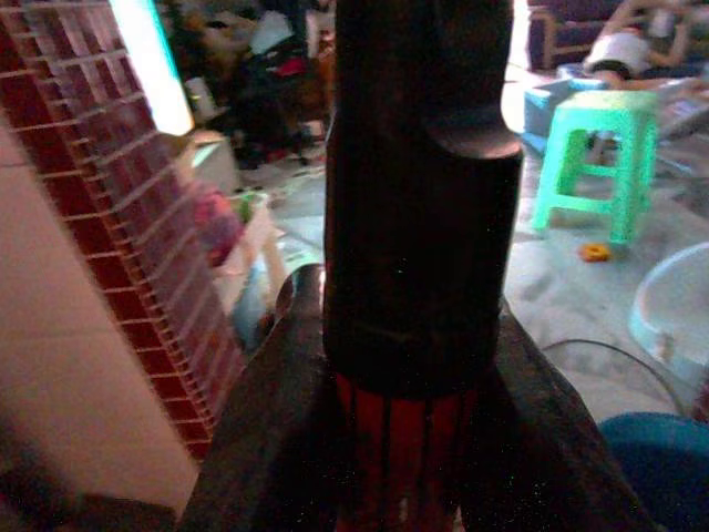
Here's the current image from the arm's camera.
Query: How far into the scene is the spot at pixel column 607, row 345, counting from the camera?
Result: Approximately 109.0 cm.
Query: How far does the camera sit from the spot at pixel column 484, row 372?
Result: That's 6.1 cm.
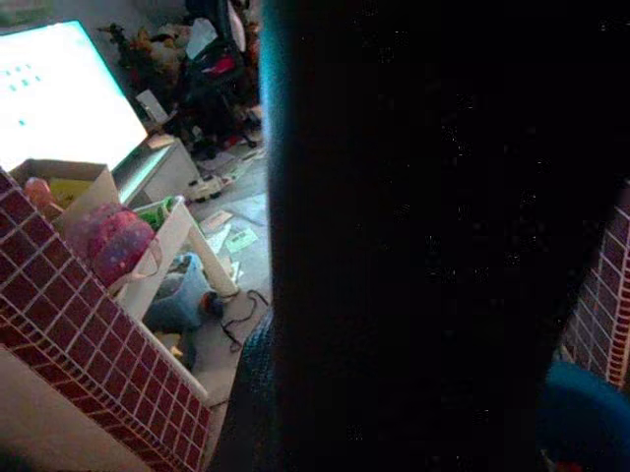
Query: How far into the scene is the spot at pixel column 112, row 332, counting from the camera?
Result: Approximately 77.8 cm.
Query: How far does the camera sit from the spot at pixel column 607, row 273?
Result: That's 61.2 cm.
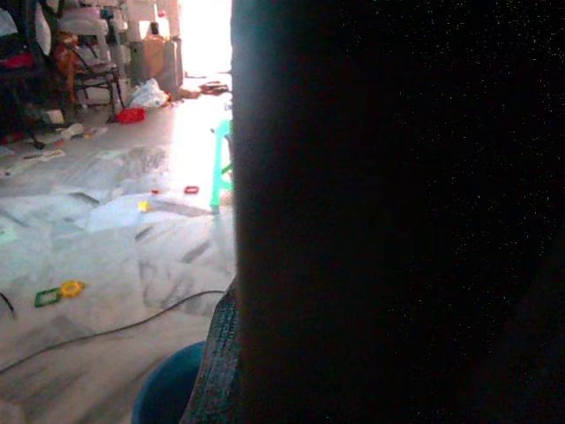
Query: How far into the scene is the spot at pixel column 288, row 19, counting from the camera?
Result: Approximately 4.6 cm.
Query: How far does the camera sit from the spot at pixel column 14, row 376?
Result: That's 92.9 cm.
